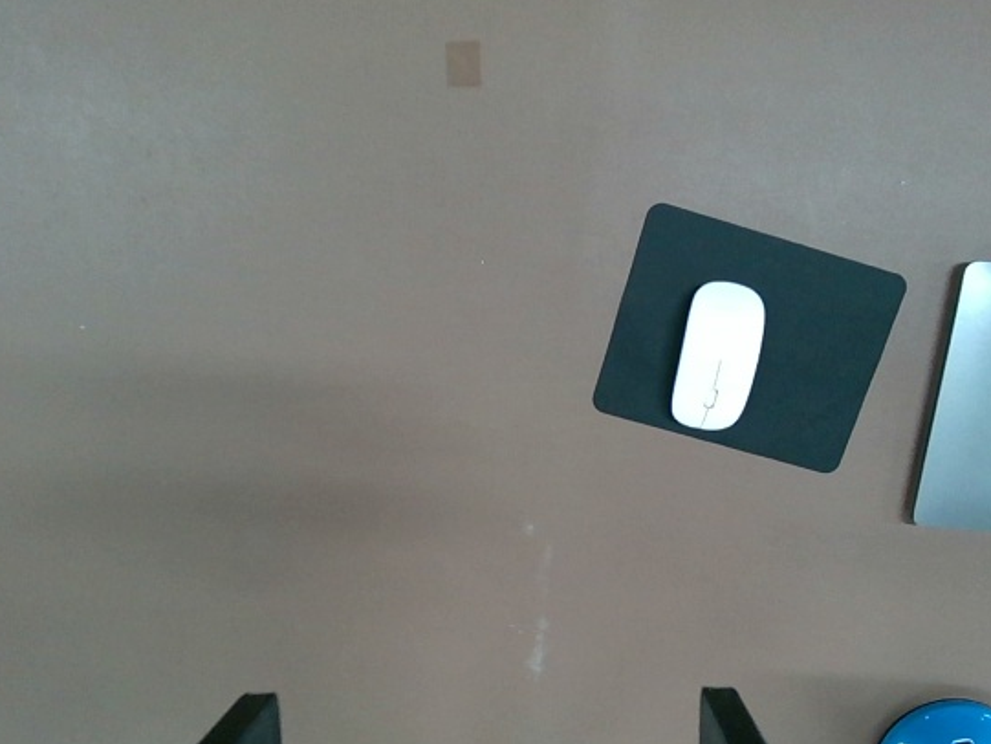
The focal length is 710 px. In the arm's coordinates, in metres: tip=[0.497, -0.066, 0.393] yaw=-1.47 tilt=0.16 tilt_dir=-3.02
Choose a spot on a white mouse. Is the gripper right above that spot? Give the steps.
White mouse: pixel (726, 317)
Spot straight below the gripper: (523, 386)
Error right in the image ≈ 0.151 m
Error up in the image ≈ 0.052 m
Image right, in the arm's axes = (cos(yaw), sin(yaw)) = (cos(-1.47), sin(-1.47)) = (0.101, -0.995)
Image up, in the arm's axes = (-sin(yaw), cos(yaw)) = (0.995, 0.101)
Move = error right × image right + error up × image up = 0.151 × (0.101, -0.995) + 0.052 × (0.995, 0.101) = (0.067, -0.145) m
New position = tip + move = (0.497, -0.066) + (0.067, -0.145) = (0.564, -0.211) m
Length of the move = √(0.067² + (-0.145)²) = 0.160 m
Lined up (within 0.02 m)? 0.160 ≥ 0.02, so no
